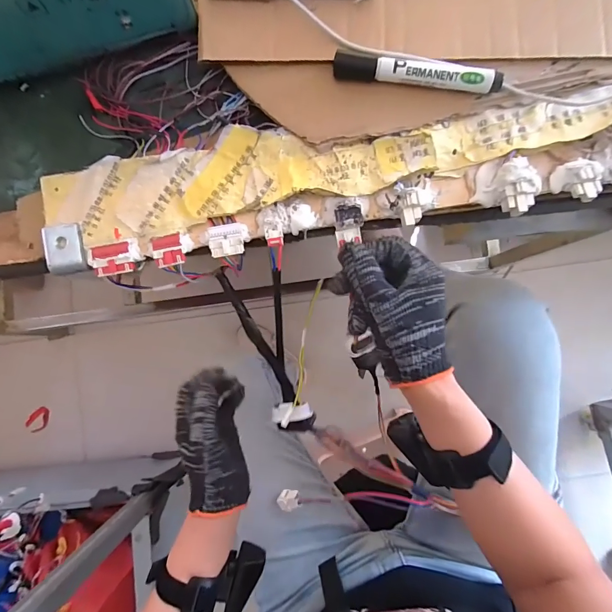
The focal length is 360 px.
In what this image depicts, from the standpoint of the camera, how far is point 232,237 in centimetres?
29.8

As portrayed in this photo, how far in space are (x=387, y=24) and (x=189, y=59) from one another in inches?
6.95

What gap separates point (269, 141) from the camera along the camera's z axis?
300mm

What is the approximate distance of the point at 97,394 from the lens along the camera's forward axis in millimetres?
1040

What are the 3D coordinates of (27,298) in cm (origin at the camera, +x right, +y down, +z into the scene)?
(-84.1, -2.3, 109.9)

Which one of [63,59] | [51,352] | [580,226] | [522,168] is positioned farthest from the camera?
[51,352]

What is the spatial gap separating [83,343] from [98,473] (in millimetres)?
357

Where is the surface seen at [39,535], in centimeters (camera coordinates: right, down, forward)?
(-66.7, 57.4, 91.1)

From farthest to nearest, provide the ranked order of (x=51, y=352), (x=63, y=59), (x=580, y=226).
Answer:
(x=51, y=352) > (x=580, y=226) > (x=63, y=59)

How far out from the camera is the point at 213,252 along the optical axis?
0.30 m

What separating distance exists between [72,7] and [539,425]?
0.56m

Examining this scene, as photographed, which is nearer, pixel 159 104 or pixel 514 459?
pixel 514 459

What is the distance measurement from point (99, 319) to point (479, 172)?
0.86 m

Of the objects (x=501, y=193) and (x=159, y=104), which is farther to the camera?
(x=159, y=104)

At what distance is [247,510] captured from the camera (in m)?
0.52

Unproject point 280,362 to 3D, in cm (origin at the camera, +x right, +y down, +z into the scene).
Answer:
(-2.5, 5.7, 36.4)

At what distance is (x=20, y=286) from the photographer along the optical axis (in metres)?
1.06

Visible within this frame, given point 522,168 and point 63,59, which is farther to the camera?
point 63,59

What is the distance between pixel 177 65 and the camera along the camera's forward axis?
1.082ft

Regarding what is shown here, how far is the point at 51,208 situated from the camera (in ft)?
1.00

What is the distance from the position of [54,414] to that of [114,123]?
1.02 m

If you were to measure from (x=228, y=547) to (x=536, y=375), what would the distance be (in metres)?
0.36

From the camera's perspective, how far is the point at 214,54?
0.30 meters
